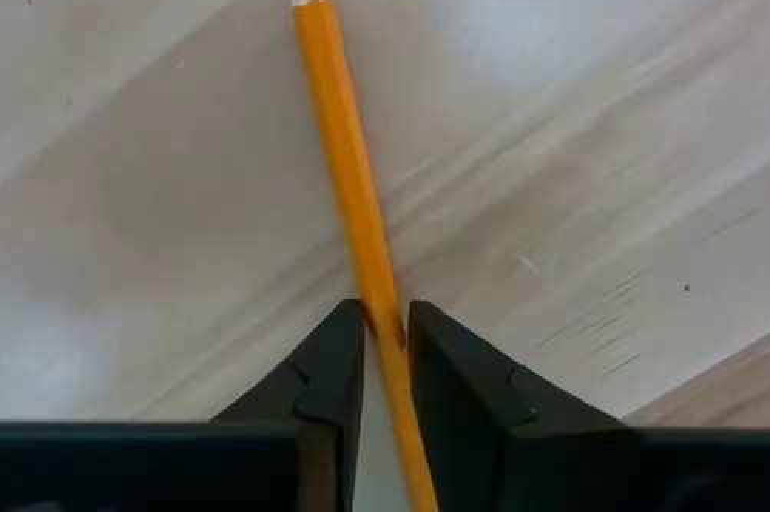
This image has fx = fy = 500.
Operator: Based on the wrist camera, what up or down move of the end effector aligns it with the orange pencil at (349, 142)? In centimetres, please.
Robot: up 4.0
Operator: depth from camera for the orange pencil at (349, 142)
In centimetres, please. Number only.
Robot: 9.6
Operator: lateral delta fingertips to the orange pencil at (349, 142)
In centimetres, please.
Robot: left 1.0
